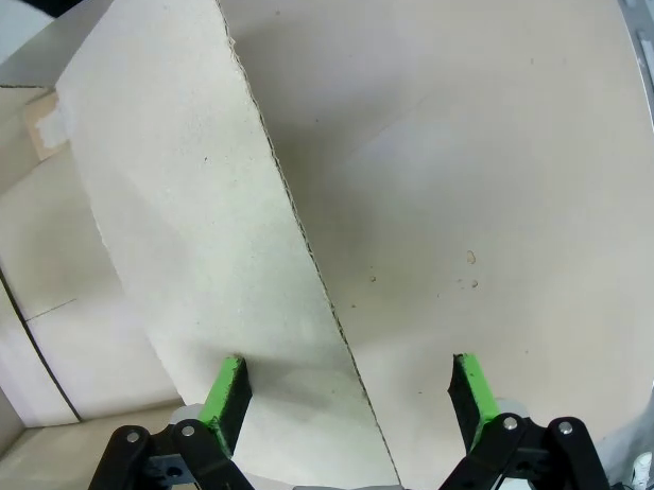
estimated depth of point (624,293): 25.4 centimeters
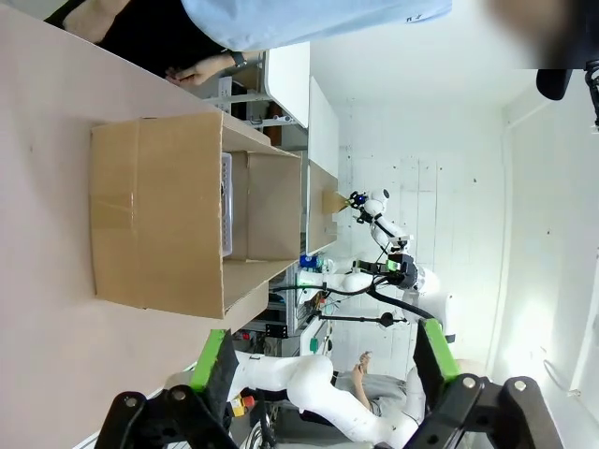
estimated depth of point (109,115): 44.3 centimeters
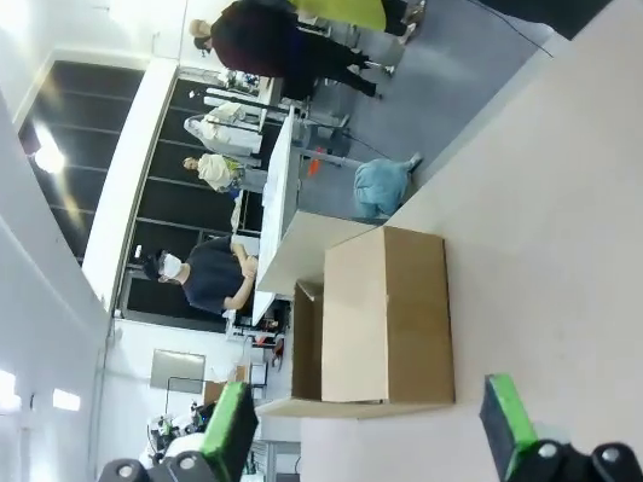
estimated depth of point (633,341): 31.9 centimeters
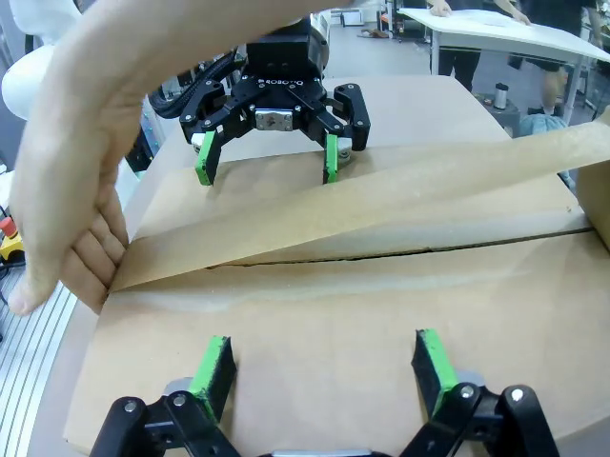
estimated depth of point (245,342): 15.5 centimeters
